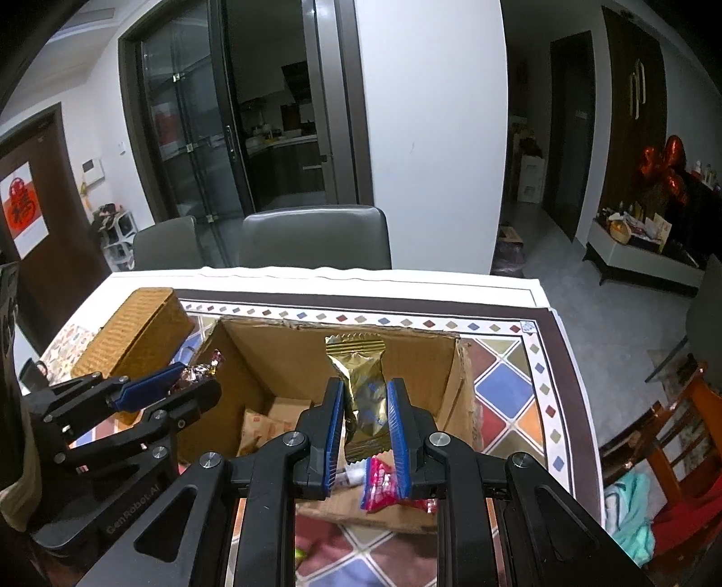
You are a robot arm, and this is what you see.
Guess how far the gold packet at (x=363, y=388) is from the lens. 4.5 inches
What's the depth to the spot at pixel (x=576, y=250)? 75.0 inches
How far from the camera would you say the spot at pixel (x=186, y=164) is? 50.9 inches
What's the z-distance of the spot at pixel (x=321, y=300) from the camera? 19.8 inches
